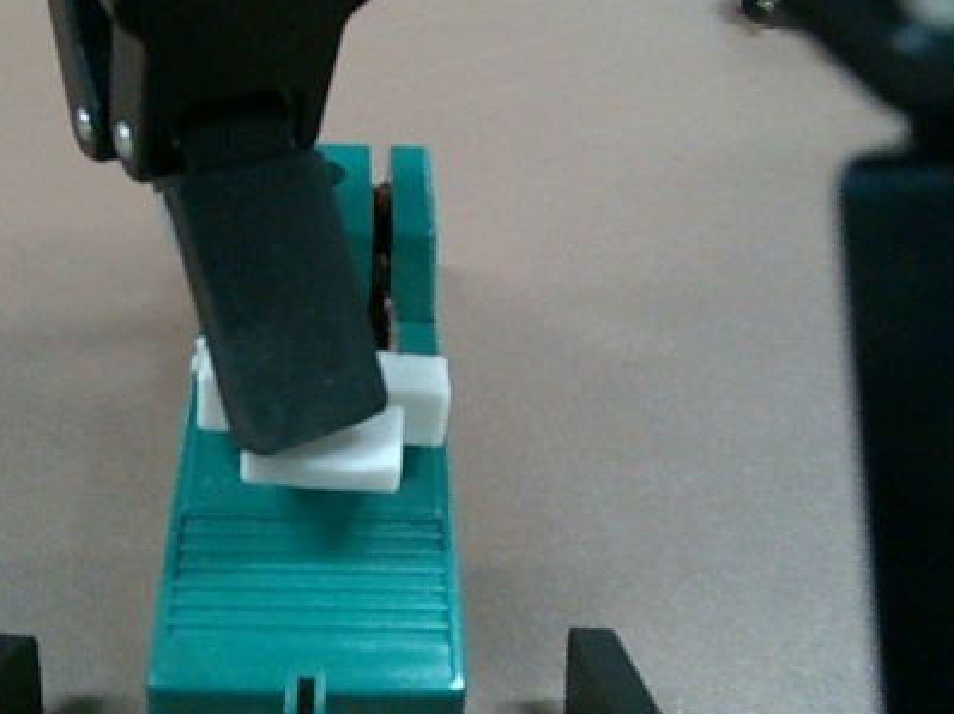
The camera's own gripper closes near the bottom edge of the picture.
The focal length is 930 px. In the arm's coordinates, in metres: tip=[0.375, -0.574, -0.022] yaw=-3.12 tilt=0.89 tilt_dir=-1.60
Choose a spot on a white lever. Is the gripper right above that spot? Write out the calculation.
White lever: pixel (358, 458)
Where the gripper would land: (301, 682)
Offset right in the image ≈ 0.008 m
Offset up in the image ≈ 0.006 m
Image right, in the arm's axes = (cos(yaw), sin(yaw)) = (cos(-3.12), sin(-3.12)) = (-1.000, -0.022)
Image up, in the arm's axes = (-sin(yaw), cos(yaw)) = (0.022, -1.000)
Move = offset right × image right + offset up × image up = 0.008 × (-1.000, -0.022) + 0.006 × (0.022, -1.000) = (-0.008, -0.006) m
Target = tip + move = (0.375, -0.574) + (-0.008, -0.006) = (0.367, -0.580) m
Length of the move = √((-0.008)² + (-0.006)²) = 0.010 m
Lined up (within 0.02 m)? 0.010 < 0.02, so yes
